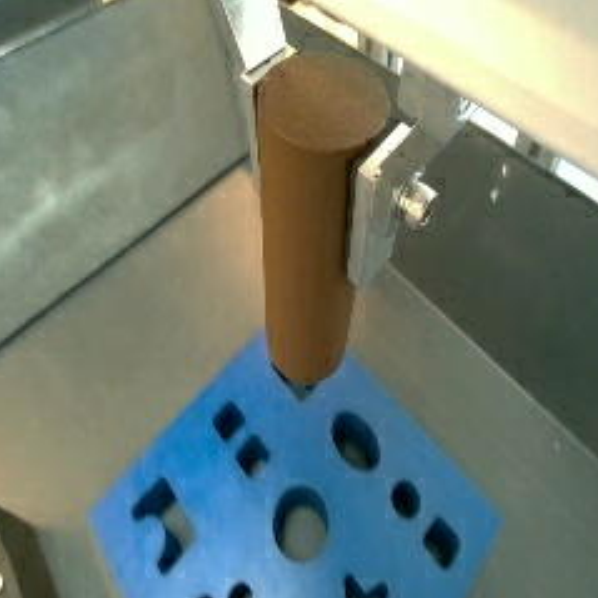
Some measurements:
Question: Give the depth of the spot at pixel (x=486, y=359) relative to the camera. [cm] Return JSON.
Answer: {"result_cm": 41.3}

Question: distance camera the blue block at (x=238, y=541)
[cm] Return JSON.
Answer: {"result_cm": 29.6}

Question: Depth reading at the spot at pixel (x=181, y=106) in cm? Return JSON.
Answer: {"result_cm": 52.6}

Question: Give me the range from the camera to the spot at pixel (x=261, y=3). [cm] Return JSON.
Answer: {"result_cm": 12.5}

